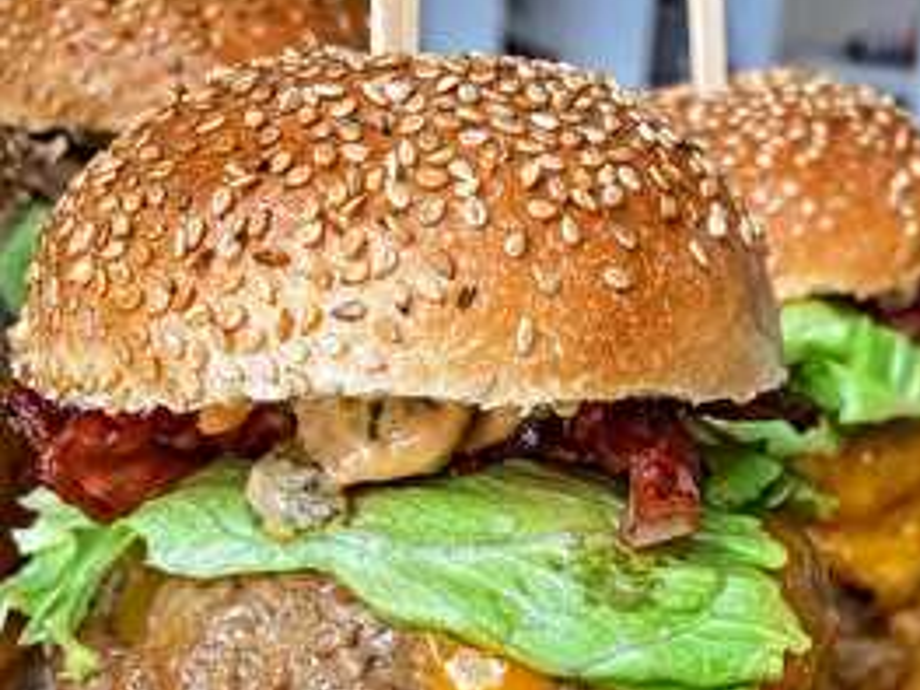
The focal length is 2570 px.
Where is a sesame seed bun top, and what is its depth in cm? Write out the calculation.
Position in the image: (400, 246)
Edge pixels: (36, 260), (757, 239)
Size in the image = √((757 − 36)² + (260 − 239)²) = 721 px
Real size ≈ 10.7 cm
Distance = focal length × real size ÷ size in the image = 2570 × 10.7 ÷ 721 = 38.1 cm
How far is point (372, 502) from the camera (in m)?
0.392
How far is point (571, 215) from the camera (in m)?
0.385
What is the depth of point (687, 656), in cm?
39.3
